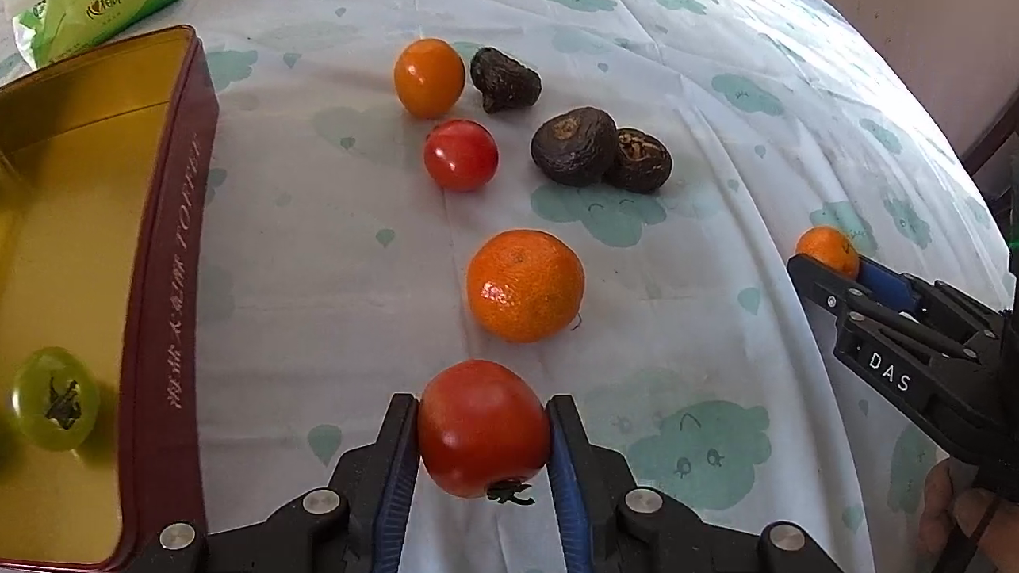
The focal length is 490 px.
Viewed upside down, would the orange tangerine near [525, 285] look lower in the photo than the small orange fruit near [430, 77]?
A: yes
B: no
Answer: B
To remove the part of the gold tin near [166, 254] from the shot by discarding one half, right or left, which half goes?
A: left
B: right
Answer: A
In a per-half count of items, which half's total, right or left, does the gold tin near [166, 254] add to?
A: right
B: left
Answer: B
